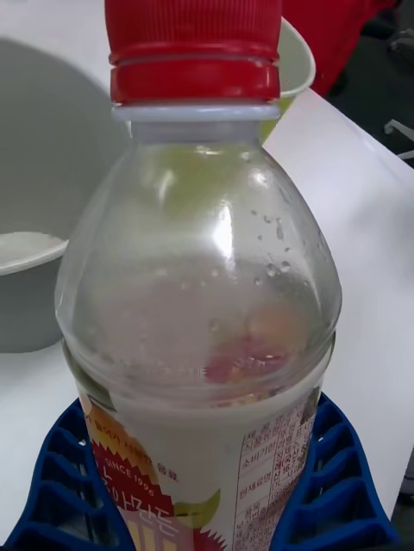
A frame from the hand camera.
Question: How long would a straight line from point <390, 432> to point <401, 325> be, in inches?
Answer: The distance is about 6.8 in.

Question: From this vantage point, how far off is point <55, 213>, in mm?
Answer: About 389 mm from the camera.

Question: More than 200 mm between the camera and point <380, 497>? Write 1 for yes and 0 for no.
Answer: 1

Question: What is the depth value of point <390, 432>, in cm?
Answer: Point <390, 432> sits about 44.4 cm away.

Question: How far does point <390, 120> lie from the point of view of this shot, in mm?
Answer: The depth is 2246 mm.

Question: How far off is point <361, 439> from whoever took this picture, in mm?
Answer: It's roughly 428 mm from the lens.

